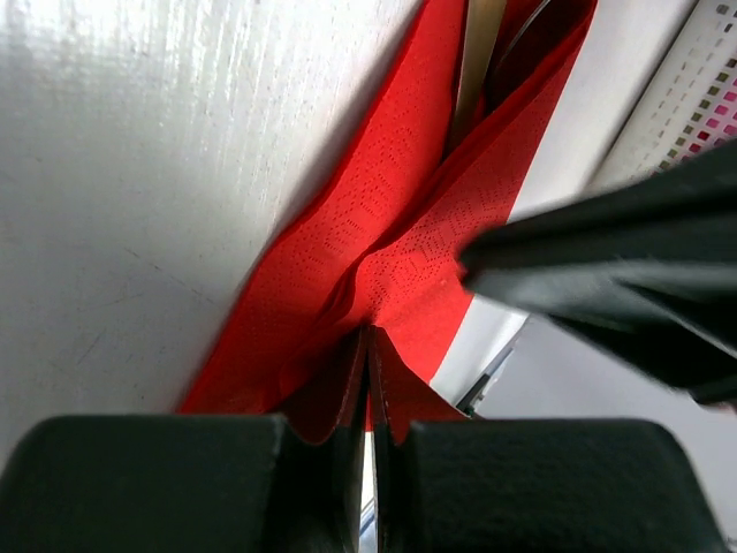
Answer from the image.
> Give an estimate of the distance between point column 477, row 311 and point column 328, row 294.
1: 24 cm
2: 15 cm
1
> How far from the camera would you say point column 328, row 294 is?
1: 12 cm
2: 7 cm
1
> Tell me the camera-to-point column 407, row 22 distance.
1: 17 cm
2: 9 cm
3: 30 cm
2
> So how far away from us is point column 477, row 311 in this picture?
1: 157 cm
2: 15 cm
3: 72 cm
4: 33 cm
4
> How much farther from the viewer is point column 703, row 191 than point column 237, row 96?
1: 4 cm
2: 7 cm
1
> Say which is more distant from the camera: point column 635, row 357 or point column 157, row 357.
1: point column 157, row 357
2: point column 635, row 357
2
